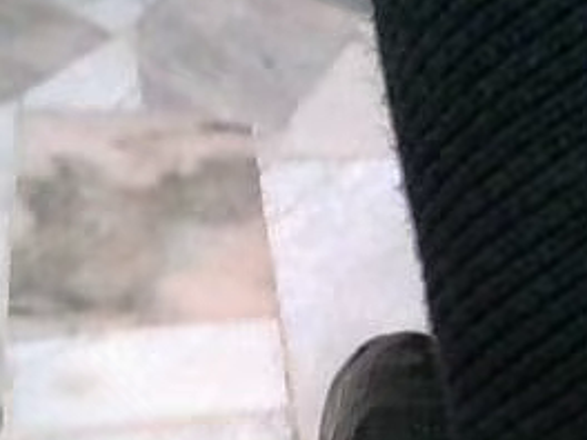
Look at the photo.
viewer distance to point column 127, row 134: 123 cm
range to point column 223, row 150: 117 cm
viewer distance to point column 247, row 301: 102 cm
